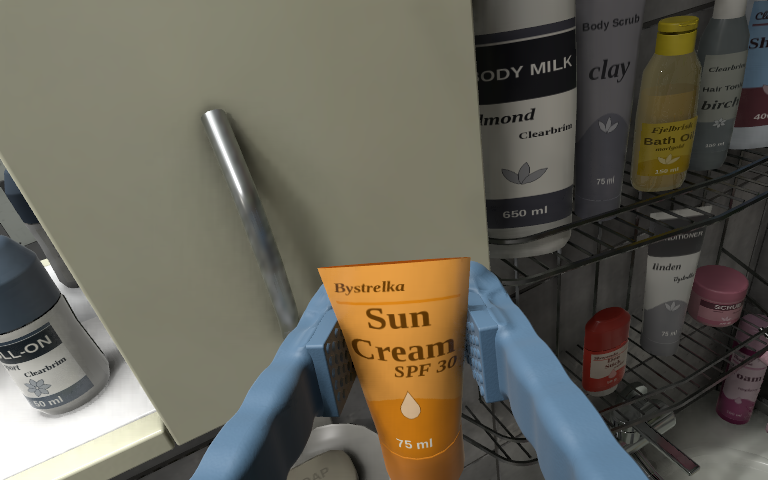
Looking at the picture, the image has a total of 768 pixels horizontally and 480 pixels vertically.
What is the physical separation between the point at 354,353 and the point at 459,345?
1.28 inches

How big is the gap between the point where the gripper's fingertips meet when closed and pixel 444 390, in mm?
34

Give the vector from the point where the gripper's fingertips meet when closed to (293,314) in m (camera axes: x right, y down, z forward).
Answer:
(-0.050, 0.008, 0.048)

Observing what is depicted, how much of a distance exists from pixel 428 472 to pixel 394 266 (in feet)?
0.252

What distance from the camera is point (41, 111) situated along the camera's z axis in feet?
0.567

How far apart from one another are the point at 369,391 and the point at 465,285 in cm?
4.8

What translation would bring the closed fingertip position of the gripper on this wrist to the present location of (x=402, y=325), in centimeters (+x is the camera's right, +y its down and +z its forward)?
(-0.3, -0.1, -3.3)

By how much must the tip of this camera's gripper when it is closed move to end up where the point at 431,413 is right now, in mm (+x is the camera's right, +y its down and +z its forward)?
(6, 29, -22)

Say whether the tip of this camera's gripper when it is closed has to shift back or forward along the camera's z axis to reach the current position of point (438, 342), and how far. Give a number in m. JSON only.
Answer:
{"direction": "back", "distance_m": 0.031}

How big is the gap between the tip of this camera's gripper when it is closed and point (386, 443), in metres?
0.045

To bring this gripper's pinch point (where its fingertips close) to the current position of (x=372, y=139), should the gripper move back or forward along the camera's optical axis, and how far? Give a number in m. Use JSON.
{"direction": "forward", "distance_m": 0.059}

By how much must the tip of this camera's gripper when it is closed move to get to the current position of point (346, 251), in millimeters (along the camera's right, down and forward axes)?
(-28, -20, 79)

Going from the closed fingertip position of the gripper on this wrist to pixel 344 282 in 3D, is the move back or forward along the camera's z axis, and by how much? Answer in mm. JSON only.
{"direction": "back", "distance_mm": 34}

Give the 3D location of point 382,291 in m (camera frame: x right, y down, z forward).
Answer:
(0.000, 0.015, 0.139)

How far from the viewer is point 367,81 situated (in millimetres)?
220

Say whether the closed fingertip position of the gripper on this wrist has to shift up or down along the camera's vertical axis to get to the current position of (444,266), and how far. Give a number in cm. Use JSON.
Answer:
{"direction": "up", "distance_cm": 1.8}

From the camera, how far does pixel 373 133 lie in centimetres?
23.2

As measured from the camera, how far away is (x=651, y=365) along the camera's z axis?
773 millimetres

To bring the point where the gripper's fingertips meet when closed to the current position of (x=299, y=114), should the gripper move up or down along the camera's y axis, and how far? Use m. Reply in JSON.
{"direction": "up", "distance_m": 0.081}

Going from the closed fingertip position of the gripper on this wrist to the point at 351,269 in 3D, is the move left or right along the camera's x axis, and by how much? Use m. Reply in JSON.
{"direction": "left", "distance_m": 0.018}
